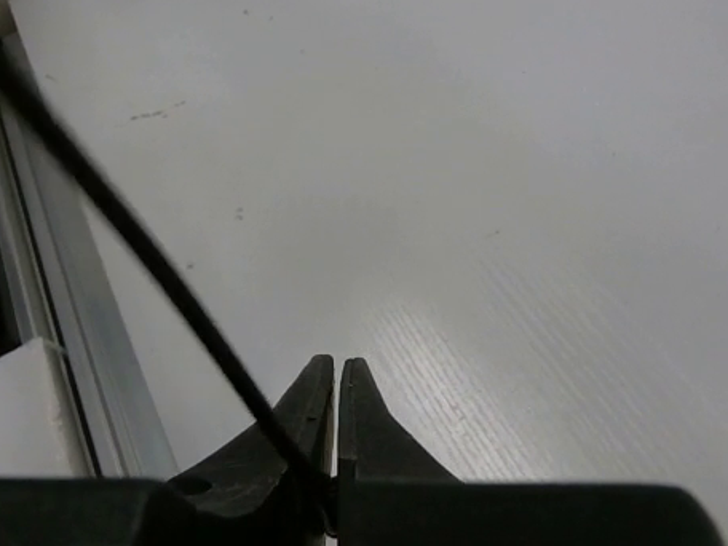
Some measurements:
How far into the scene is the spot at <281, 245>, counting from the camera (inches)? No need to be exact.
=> 13 inches from the camera.
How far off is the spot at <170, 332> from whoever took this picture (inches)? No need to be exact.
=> It's 13 inches away.
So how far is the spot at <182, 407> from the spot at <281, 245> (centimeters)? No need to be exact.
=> I get 10 centimeters.
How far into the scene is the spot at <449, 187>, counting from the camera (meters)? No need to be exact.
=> I'd say 0.33 meters.
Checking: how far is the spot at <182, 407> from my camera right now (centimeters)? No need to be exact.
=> 30 centimeters, roughly.
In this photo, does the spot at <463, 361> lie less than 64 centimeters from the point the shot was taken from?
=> yes
